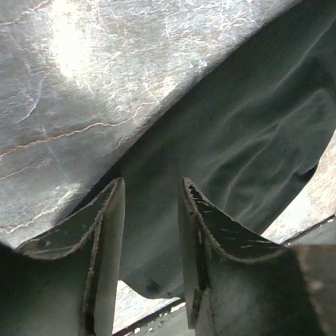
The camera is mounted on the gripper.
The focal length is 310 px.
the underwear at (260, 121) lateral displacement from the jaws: Right by 6.1 centimeters.
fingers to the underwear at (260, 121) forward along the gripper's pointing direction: 4.0 centimeters.
